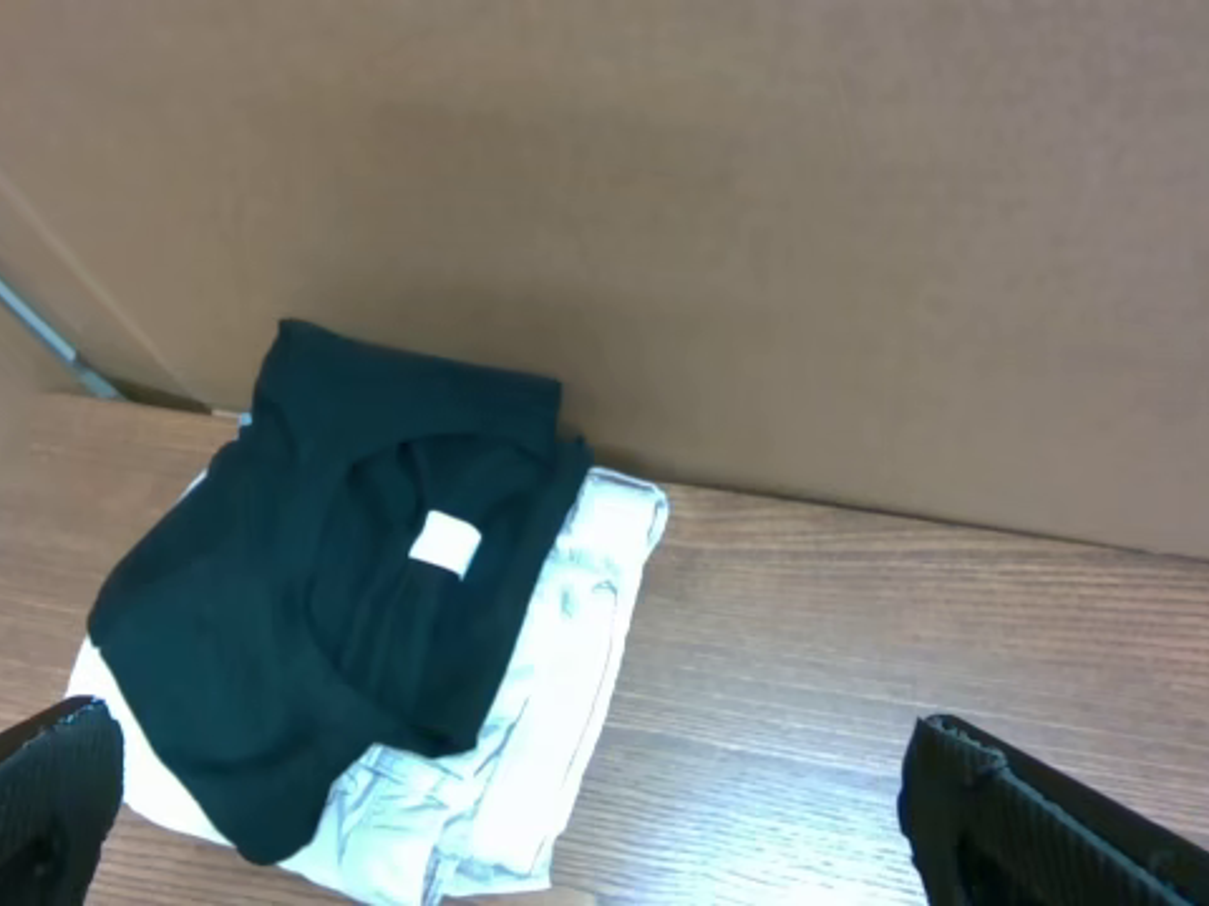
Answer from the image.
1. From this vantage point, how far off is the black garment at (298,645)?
about 37.4 centimeters
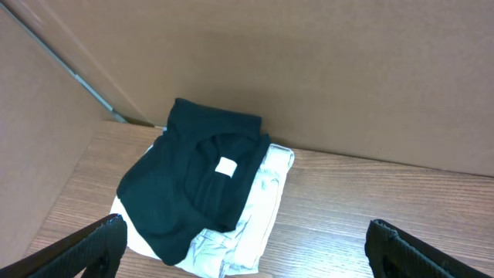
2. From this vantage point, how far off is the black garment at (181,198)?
about 37.4 centimeters
